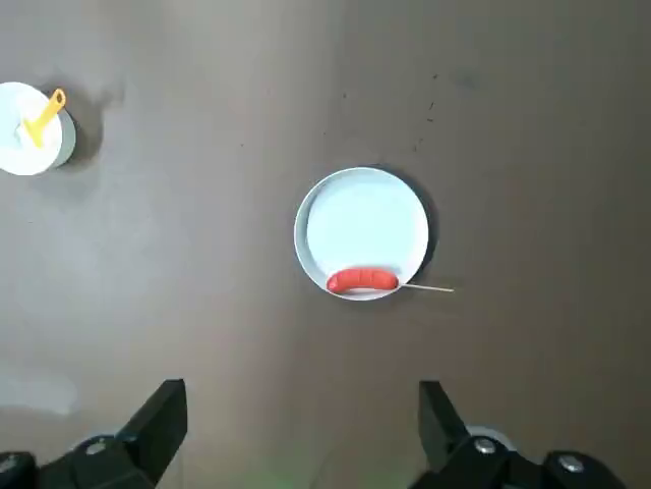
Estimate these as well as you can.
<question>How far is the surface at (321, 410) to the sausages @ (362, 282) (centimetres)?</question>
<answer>I get 22.1cm.</answer>
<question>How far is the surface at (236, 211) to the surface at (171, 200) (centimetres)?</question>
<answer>I get 9.7cm.</answer>
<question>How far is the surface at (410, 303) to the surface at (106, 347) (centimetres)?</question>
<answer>I get 47.3cm.</answer>
